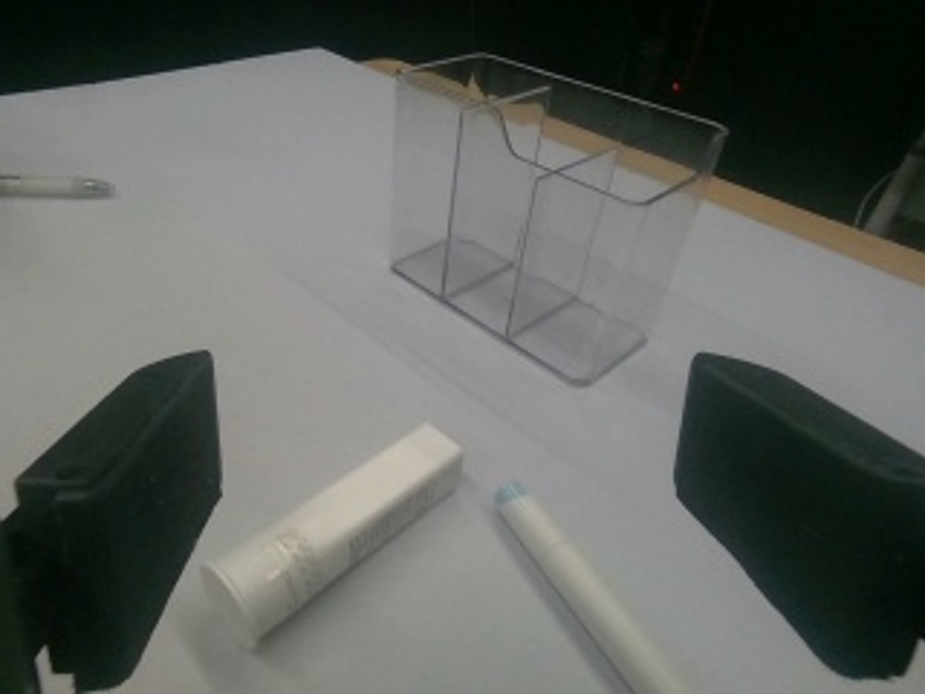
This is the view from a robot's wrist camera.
Input: narrower than 5 centimetres, the white tube at (336, 527)? Yes or no?
Output: Yes.
Input: What is the longest measurement of the white tube at (336, 527) in cm? Use a full sentence.
Output: Taking its longest dimension, the white tube at (336, 527) measures about 8.8 centimetres.
Input: Find the true width of the organizer at (553, 209). Use cm. Use a full sentence.
Output: The width across the organizer at (553, 209) works out to 13.1 centimetres.
Input: Depth reading at the organizer at (553, 209) in cm? Use a full sentence.
Output: The organizer at (553, 209) lies at roughly 24.1 centimetres from the camera.
Input: From the camera, how far is the white tube at (336, 527) in cm? Use a full sentence.
Output: Relative to the camera, the white tube at (336, 527) sits at a depth of 18.3 centimetres.
